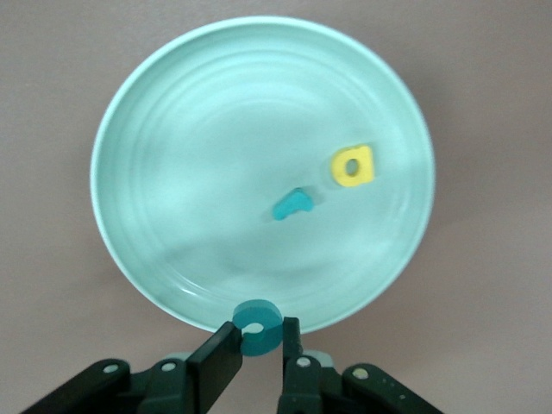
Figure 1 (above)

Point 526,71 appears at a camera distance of 20 centimetres.
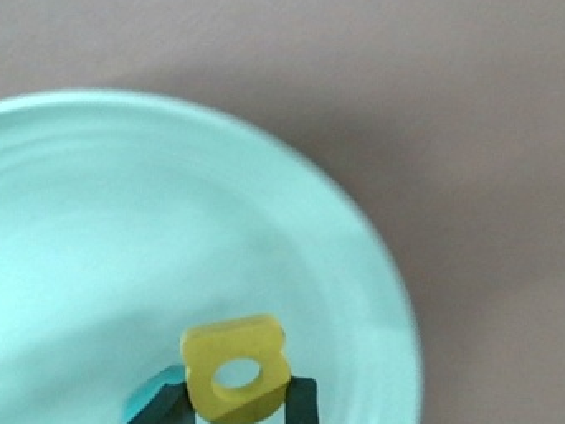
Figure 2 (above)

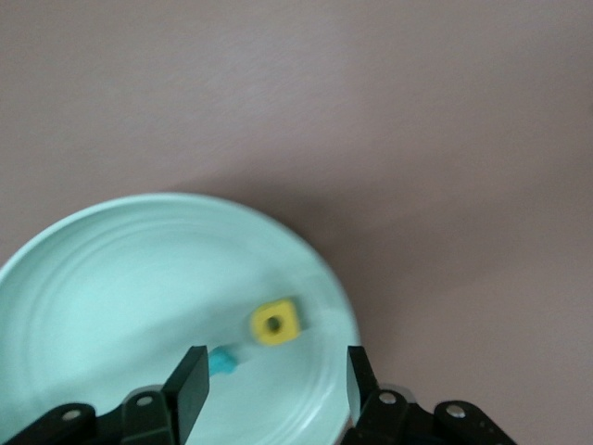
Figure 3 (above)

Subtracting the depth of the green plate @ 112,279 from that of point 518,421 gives 6 centimetres.
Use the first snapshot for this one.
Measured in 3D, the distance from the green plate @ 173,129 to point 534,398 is 40 centimetres.
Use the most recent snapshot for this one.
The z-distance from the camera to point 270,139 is 20 centimetres.
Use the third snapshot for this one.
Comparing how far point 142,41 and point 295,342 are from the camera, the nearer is point 142,41.
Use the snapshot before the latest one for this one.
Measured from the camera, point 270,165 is 19 centimetres away.
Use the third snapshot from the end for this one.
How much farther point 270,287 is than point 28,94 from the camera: 5 centimetres.
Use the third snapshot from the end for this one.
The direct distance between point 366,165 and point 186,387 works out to 16 centimetres.
